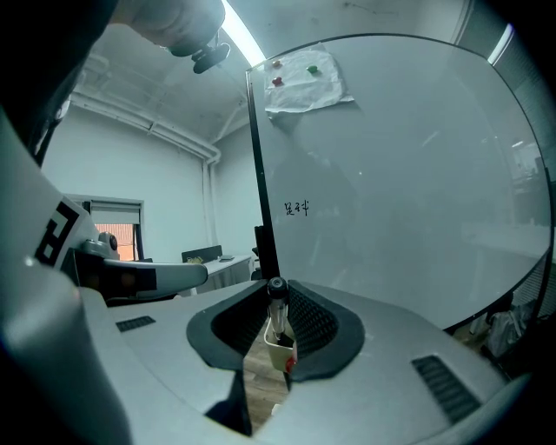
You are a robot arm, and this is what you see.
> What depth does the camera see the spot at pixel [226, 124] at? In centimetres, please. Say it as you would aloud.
two hundred nine centimetres
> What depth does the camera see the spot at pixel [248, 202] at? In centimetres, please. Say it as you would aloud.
two hundred thirty-seven centimetres
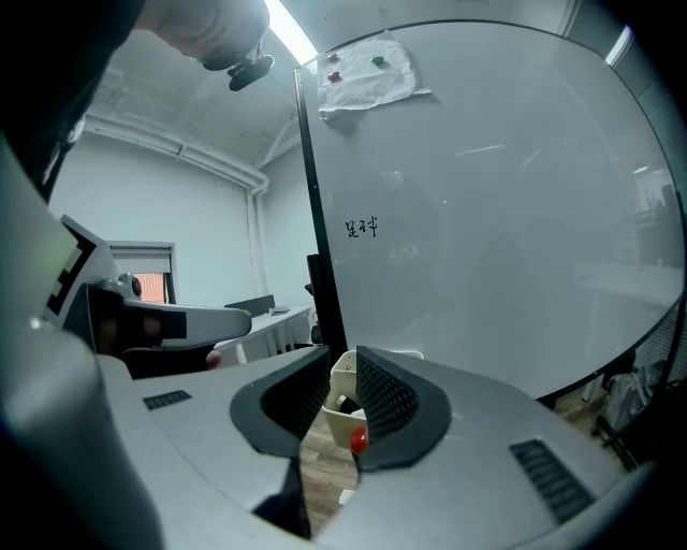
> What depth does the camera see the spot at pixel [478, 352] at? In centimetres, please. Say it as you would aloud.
eighteen centimetres
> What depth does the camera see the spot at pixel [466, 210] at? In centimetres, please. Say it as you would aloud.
seventeen centimetres
